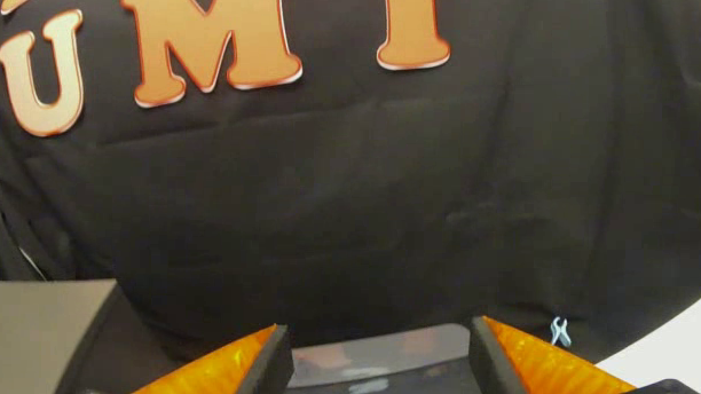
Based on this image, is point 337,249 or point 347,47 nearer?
point 347,47

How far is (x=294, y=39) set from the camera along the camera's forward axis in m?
0.680

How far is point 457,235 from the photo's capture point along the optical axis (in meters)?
0.915

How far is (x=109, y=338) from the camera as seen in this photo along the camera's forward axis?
295mm

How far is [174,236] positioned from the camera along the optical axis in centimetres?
87.3

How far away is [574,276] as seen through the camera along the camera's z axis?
37.58 inches

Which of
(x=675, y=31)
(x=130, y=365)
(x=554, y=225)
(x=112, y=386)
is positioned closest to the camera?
(x=112, y=386)

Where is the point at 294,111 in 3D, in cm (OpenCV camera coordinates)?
(-11.6, -19.9, 74.6)

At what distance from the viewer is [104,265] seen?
0.940 m

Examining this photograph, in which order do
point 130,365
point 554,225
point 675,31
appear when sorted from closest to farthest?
1. point 130,365
2. point 675,31
3. point 554,225

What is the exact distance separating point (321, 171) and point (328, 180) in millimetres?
28

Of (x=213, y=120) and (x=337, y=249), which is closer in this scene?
(x=213, y=120)

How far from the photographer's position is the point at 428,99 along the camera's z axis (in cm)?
75.5

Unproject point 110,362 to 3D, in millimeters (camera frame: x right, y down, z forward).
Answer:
(-240, 189, 279)

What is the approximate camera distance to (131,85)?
688mm

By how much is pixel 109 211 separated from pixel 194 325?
504 millimetres

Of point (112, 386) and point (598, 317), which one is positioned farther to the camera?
point (598, 317)

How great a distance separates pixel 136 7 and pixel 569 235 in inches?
49.46

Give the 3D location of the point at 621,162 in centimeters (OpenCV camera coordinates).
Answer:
(68.5, -9.6, 77.1)

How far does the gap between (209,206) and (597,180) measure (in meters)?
0.980

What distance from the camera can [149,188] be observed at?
803 millimetres

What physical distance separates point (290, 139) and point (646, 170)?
855 millimetres

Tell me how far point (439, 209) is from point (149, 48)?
78.2 centimetres
